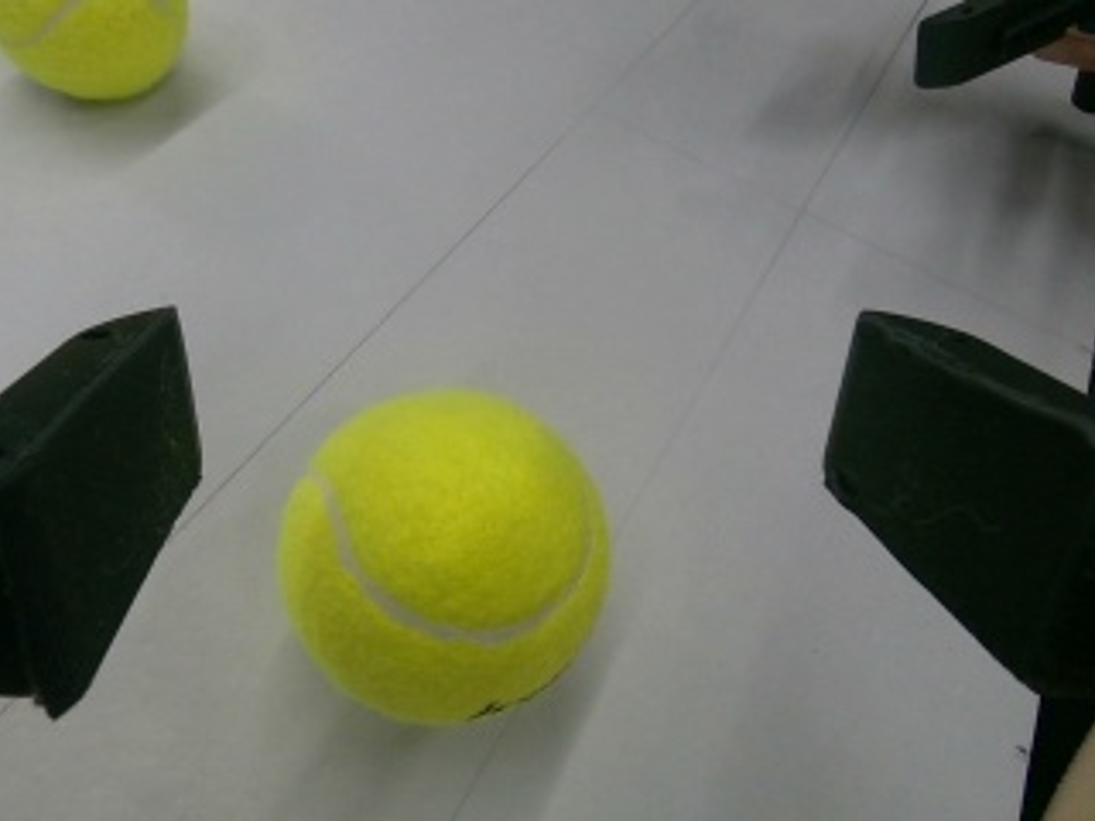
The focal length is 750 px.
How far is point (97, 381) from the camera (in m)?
0.075
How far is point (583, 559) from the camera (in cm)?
13.5
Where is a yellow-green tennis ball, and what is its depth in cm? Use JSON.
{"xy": [443, 535], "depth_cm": 12.4}
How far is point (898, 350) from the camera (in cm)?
8.4
